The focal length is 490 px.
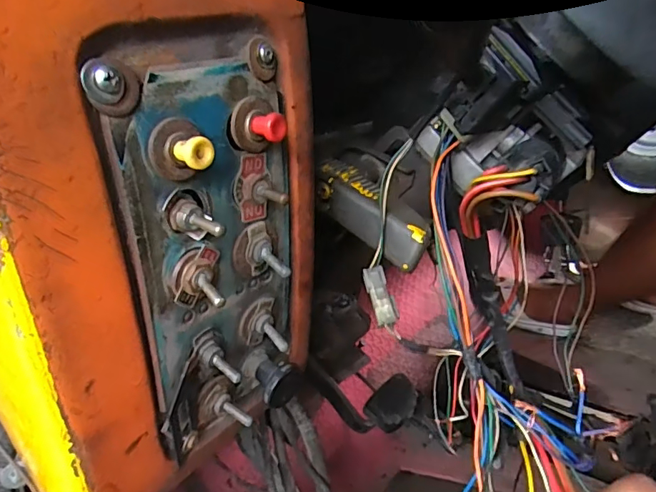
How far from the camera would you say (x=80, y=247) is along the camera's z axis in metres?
0.18

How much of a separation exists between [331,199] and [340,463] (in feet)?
1.94

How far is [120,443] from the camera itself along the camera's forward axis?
23.0 cm

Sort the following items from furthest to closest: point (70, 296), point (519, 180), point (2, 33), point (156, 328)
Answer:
1. point (519, 180)
2. point (156, 328)
3. point (70, 296)
4. point (2, 33)

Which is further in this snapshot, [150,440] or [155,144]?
[150,440]

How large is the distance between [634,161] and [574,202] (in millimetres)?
1344

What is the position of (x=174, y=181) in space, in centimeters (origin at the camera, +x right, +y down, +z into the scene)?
(-6.4, -2.7, 20.7)

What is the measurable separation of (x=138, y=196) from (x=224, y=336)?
9.8 centimetres

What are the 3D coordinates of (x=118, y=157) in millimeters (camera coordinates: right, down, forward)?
(-80, -34, 188)

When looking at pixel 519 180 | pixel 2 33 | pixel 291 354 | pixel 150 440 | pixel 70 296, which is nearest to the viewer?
pixel 2 33

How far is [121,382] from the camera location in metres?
0.22

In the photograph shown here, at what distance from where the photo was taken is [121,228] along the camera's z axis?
0.644 ft

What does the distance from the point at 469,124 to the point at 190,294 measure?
17.4 cm

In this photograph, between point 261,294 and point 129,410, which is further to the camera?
point 261,294

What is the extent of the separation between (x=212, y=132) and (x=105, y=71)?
51 mm

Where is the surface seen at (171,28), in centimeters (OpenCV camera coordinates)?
(-6.1, -8.5, 19.3)

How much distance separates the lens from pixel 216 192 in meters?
0.23

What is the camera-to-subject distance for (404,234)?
11.58 inches

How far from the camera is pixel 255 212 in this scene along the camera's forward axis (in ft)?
0.81

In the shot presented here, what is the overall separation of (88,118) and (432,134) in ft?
0.72

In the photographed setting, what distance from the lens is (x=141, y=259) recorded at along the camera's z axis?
20.7cm

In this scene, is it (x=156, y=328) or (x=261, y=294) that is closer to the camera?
(x=156, y=328)

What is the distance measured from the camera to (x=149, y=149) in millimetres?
195
